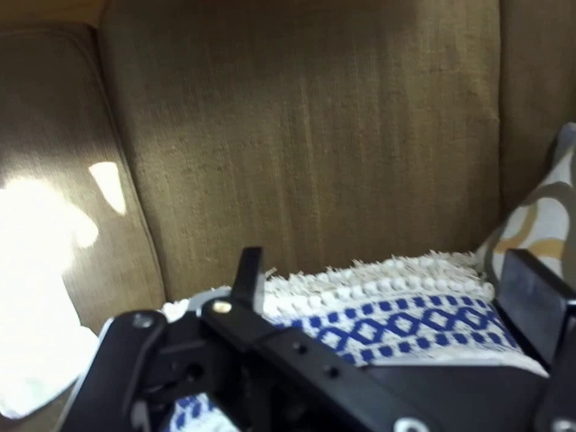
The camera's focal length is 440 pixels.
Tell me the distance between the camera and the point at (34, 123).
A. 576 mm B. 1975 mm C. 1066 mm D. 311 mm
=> A
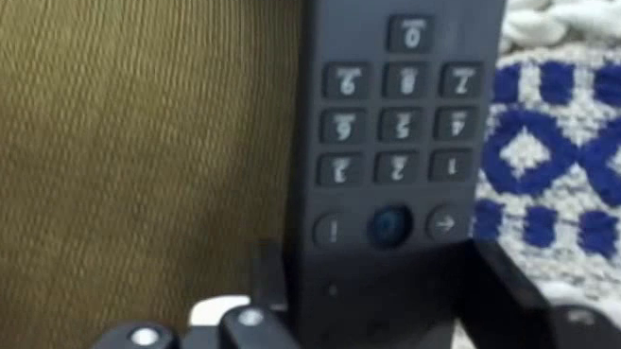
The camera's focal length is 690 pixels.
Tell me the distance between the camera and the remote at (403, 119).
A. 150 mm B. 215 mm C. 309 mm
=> A
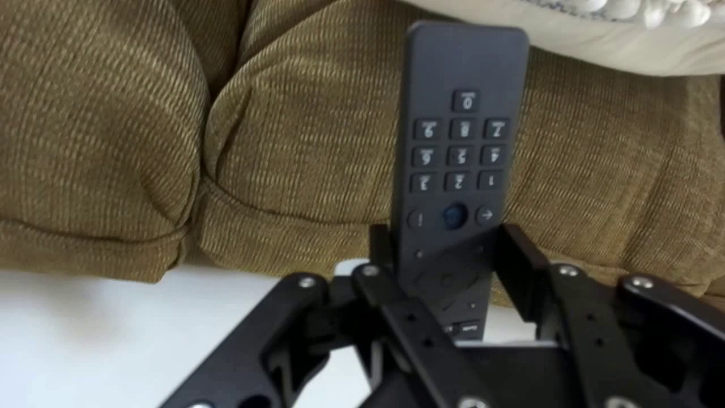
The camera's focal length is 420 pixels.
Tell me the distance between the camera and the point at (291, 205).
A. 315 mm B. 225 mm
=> A
